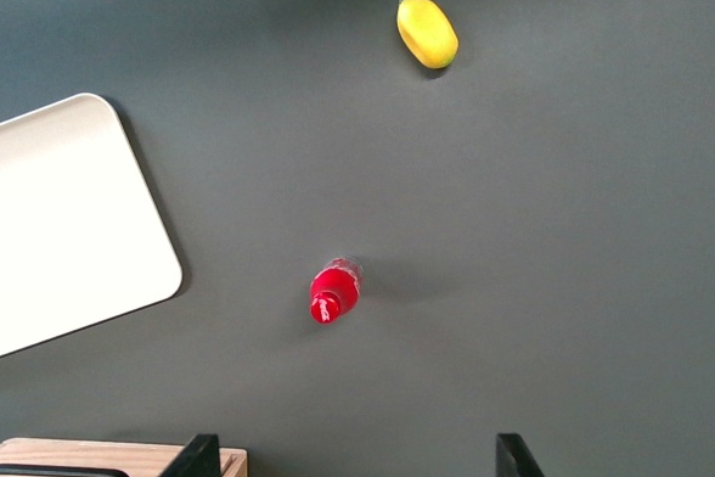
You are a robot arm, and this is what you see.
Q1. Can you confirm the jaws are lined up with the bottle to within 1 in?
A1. no

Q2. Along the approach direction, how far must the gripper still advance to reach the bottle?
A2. 12.6 in

